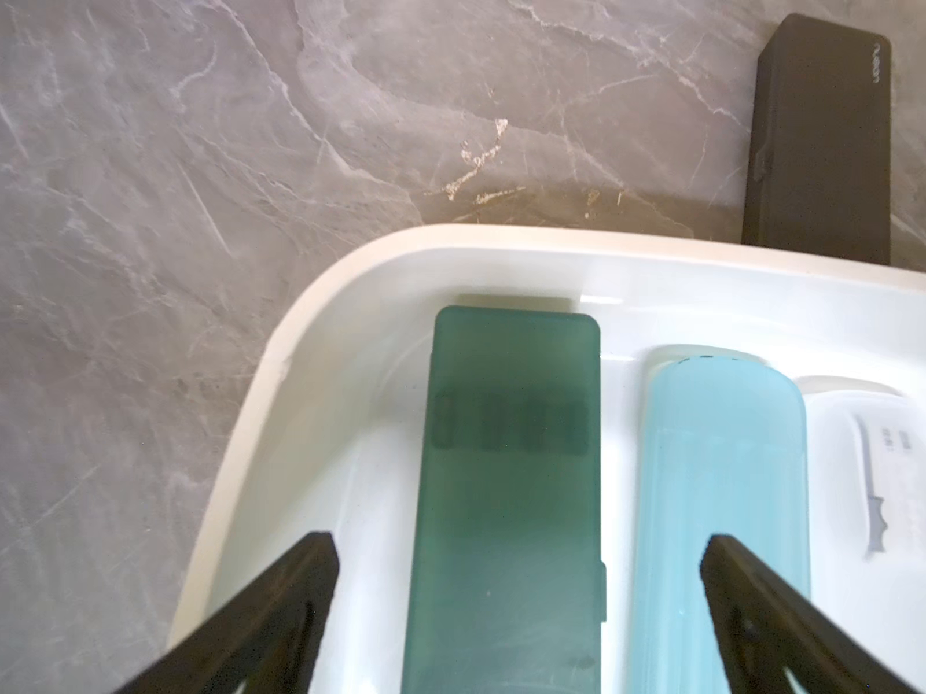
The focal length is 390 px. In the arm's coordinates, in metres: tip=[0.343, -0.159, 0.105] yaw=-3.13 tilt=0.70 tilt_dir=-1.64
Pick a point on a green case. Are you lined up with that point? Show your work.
Green case: pixel (507, 589)
Going straight down, the gripper lands at: (504, 513)
Error right in the picture ≈ 0.002 m
Error up in the picture ≈ -0.023 m
Picture right, in the arm's axes = (cos(yaw), sin(yaw)) = (cos(-3.13), sin(-3.13)) = (-1.000, -0.012)
Picture up, in the arm's axes = (-sin(yaw), cos(yaw)) = (0.012, -1.000)
Move = error right * picture right + error up * picture up = 0.002 * (-1.000, -0.012) + (-0.023) * (0.012, -1.000) = (-0.002, 0.023) m
New position = tip + move = (0.343, -0.159) + (-0.002, 0.023) = (0.341, -0.136) m
Distance to move = sqrt((-0.002)^2 + 0.023^2) = 0.023 m
Lined up (within 0.02 m)? 0.023 >= 0.02, so no
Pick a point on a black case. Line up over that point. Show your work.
Black case: pixel (819, 152)
Going straight down, the gripper lands at: (504, 513)
Error right in the picture ≈ 0.181 m
Error up in the picture ≈ 0.172 m
Picture right, in the arm's axes = (cos(yaw), sin(yaw)) = (cos(-3.13), sin(-3.13)) = (-1.000, -0.012)
Picture up, in the arm's axes = (-sin(yaw), cos(yaw)) = (0.012, -1.000)
Move = error right * picture right + error up * picture up = 0.181 * (-1.000, -0.012) + 0.172 * (0.012, -1.000) = (-0.179, -0.174) m
New position = tip + move = (0.343, -0.159) + (-0.179, -0.174) = (0.164, -0.333) m
Distance to move = sqrt((-0.179)^2 + (-0.174)^2) = 0.250 m
Lined up before moving (within 0.02 m)? 0.250 >= 0.02, so no
